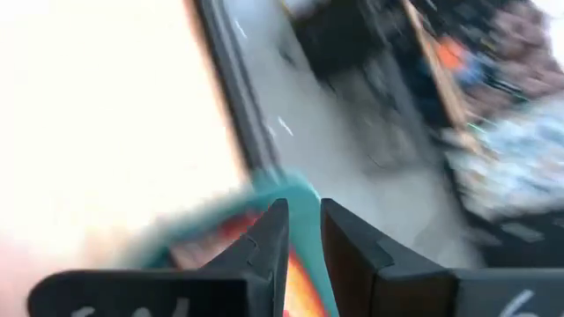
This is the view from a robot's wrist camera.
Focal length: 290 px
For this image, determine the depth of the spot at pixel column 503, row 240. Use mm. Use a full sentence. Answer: The distance between the lens and the spot at pixel column 503, row 240 is 3513 mm.
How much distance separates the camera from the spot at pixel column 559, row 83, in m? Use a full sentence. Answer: In this image, the depth of the spot at pixel column 559, row 83 is roughly 2.747 m.
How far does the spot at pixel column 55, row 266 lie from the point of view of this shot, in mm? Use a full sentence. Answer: The spot at pixel column 55, row 266 is at a depth of 200 mm.
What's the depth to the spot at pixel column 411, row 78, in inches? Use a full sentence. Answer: Along the camera's viewing axis, the spot at pixel column 411, row 78 is 97.9 in out.
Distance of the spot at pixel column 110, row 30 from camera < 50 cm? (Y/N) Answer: Y
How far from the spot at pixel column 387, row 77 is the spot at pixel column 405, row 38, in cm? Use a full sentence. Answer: Measured in 3D, the distance from the spot at pixel column 405, row 38 to the spot at pixel column 387, row 77 is 33.6 cm.
